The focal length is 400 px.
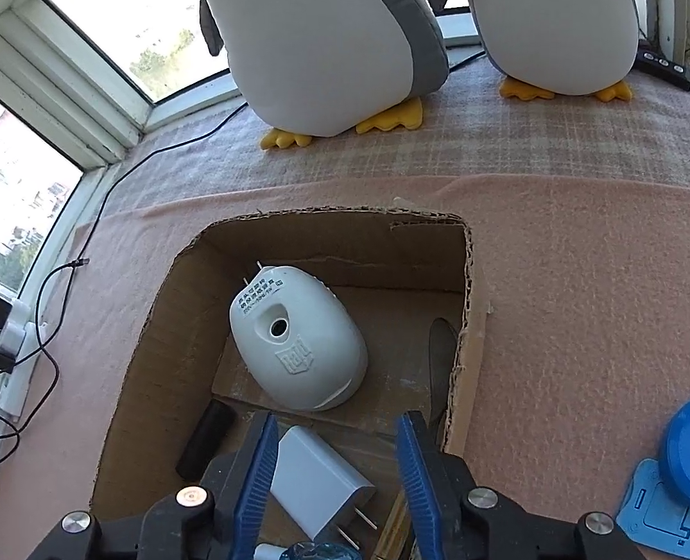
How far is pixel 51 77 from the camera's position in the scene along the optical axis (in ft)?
1.33

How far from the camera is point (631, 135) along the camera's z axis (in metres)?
0.20

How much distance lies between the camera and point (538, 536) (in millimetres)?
61

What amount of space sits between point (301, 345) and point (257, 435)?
6.9 centimetres

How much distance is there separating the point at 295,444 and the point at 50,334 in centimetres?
41.9

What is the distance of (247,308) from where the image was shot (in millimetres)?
178

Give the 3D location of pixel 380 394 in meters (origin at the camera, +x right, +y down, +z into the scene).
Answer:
(0.018, 0.056, 0.188)

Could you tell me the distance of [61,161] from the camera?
0.51 m

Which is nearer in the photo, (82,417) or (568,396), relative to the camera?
(568,396)

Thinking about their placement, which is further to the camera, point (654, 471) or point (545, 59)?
point (545, 59)

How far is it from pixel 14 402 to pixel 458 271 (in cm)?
52.3

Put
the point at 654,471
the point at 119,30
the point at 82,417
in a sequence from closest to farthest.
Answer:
the point at 654,471 → the point at 82,417 → the point at 119,30

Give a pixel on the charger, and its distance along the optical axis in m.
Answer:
(314,481), 0.158 m

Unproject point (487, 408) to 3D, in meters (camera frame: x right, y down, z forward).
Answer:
(0.067, 0.059, 0.169)

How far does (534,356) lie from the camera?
17.2cm

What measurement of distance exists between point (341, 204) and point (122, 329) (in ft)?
0.75

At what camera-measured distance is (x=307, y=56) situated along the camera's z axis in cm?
25.6

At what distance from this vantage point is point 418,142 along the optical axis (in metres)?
0.28
